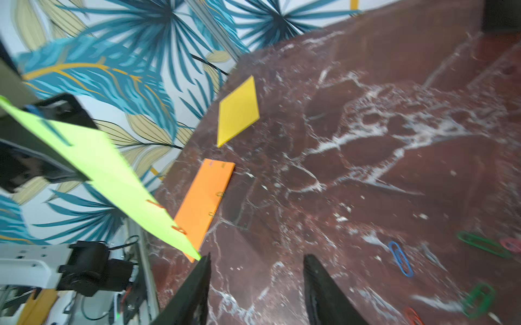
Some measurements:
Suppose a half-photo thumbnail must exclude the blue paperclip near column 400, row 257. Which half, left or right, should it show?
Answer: left
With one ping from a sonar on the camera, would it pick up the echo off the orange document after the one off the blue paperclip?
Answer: yes
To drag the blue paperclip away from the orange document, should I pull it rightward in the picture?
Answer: yes
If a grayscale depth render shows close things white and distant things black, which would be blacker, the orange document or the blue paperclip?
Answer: the orange document
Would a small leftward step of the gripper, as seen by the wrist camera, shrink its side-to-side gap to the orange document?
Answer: yes
